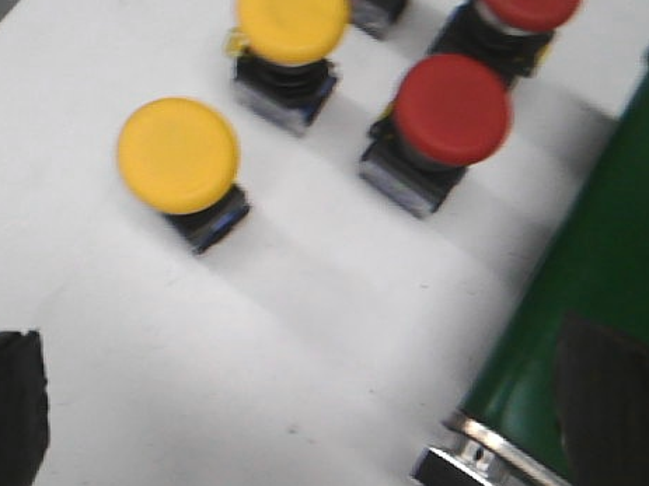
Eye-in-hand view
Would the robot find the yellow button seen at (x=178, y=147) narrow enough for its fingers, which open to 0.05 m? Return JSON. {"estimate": true}
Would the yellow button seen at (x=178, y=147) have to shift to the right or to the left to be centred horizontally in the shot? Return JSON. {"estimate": "right"}
